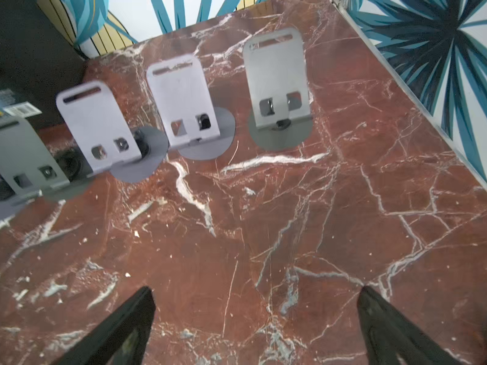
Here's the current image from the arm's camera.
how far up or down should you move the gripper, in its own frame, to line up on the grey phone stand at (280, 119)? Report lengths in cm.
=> up by 4.3 cm
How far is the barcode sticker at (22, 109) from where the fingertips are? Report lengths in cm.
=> 41.6 cm
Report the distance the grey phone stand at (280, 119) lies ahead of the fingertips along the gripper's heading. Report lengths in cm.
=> 16.2 cm
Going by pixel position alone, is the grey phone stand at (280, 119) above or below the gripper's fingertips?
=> above
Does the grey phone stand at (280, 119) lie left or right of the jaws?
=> right
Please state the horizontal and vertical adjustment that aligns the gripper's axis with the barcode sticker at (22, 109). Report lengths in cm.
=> left by 33.7 cm / up by 4.0 cm
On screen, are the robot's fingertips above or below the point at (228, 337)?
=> above
